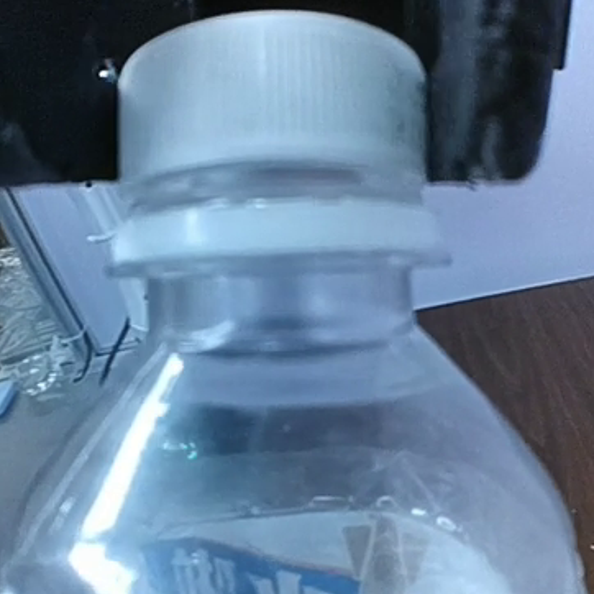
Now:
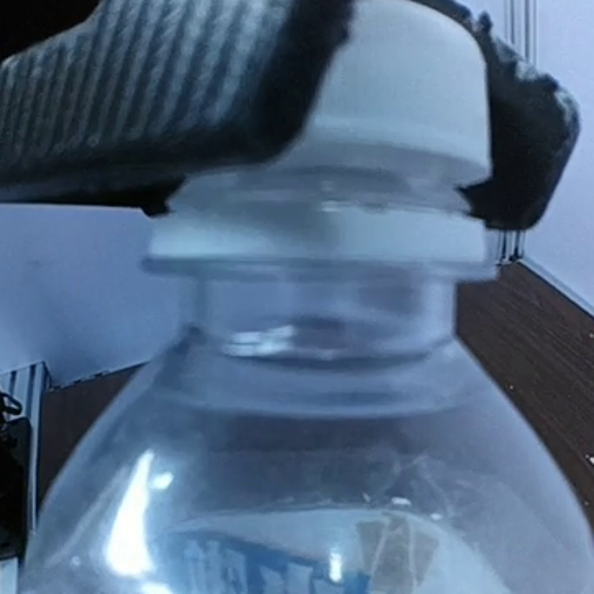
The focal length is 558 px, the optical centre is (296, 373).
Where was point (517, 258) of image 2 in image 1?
out of view
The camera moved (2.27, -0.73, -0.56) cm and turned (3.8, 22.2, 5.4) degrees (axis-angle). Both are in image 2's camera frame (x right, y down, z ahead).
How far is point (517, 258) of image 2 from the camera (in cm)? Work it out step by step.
Same point in image 1: out of view, so can't triangulate
Estimated depth ≈ 81.5 cm
